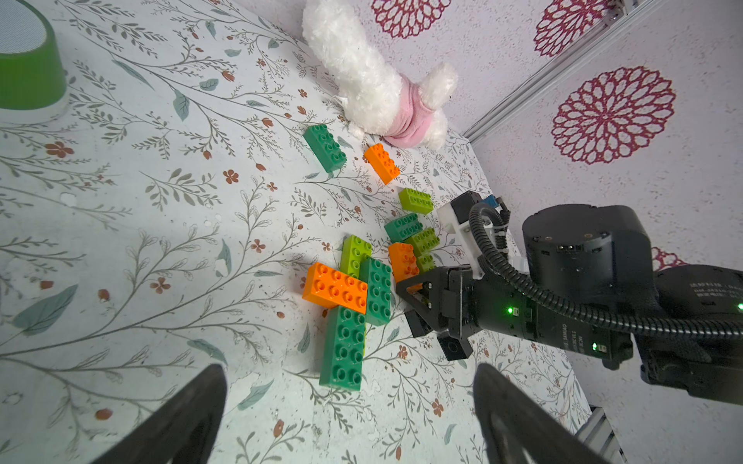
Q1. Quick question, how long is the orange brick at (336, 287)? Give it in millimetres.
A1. 66

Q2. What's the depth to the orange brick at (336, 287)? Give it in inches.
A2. 10.1

